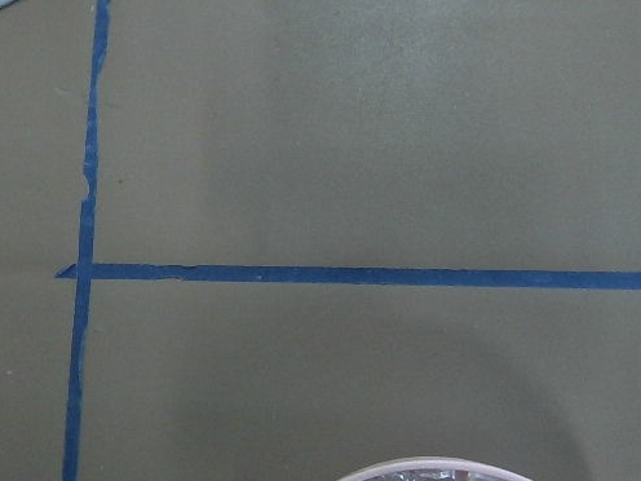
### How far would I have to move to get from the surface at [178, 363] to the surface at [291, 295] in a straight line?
0.082 meters.

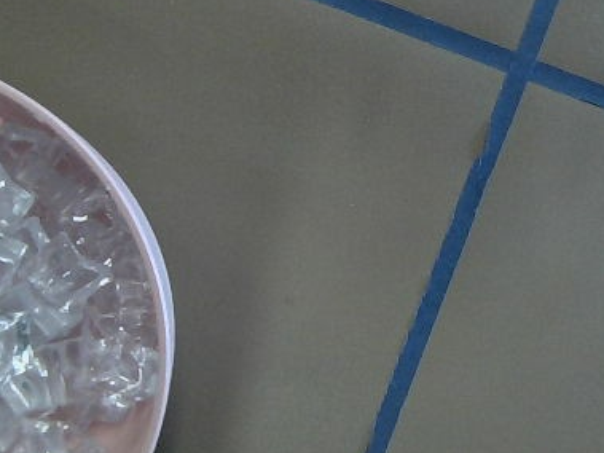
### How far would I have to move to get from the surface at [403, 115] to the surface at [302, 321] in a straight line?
0.108 meters.

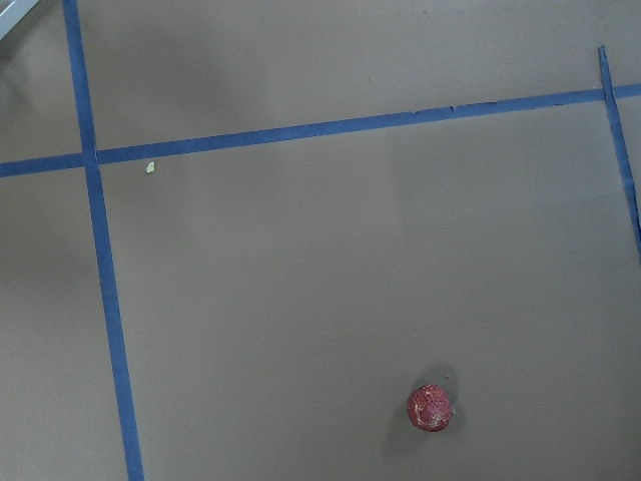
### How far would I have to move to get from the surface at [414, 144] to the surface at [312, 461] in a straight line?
0.238 meters.

